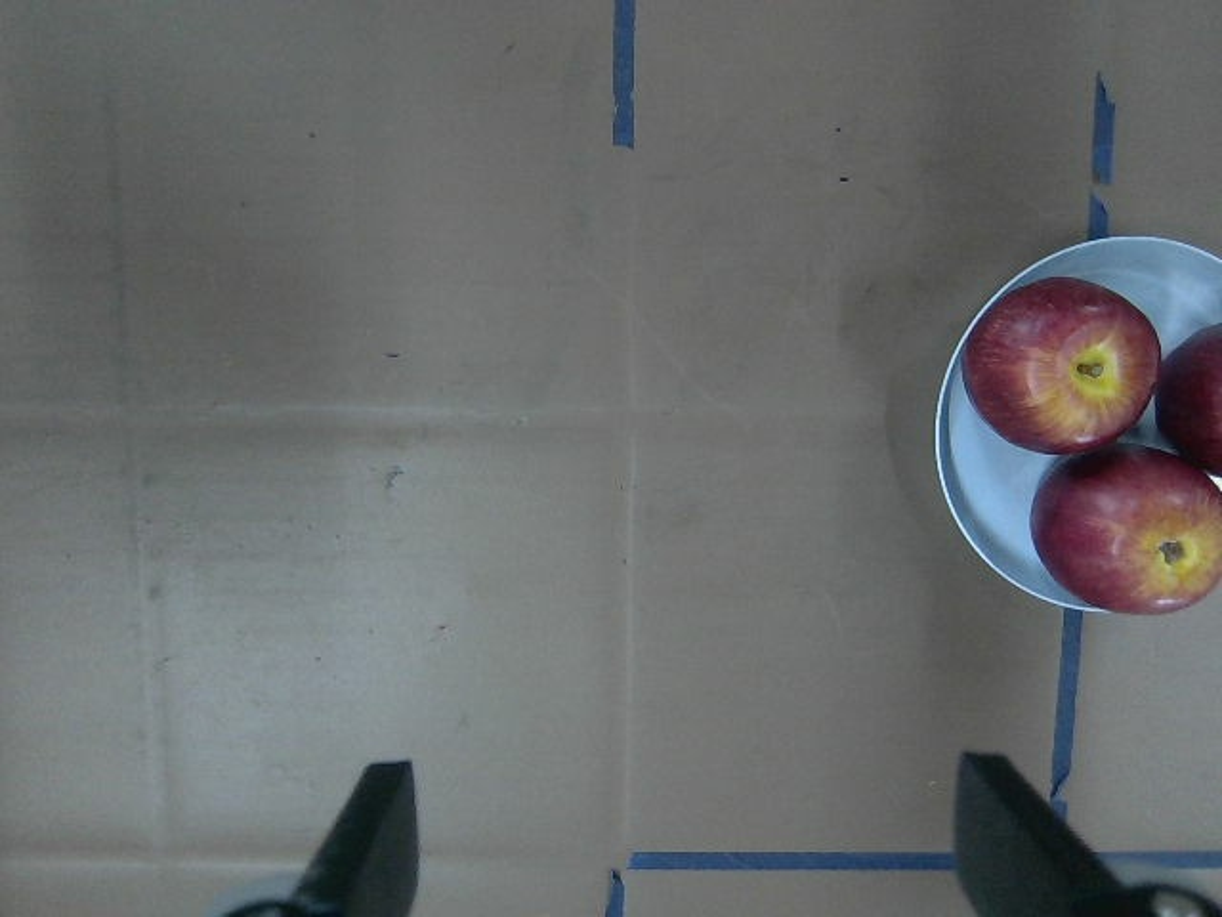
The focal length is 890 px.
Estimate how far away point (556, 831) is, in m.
0.470
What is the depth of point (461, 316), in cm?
44.0
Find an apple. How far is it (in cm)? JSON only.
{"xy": [1062, 354], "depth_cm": 37.5}
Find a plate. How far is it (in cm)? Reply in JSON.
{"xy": [1169, 277], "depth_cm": 43.2}
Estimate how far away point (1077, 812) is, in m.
0.472
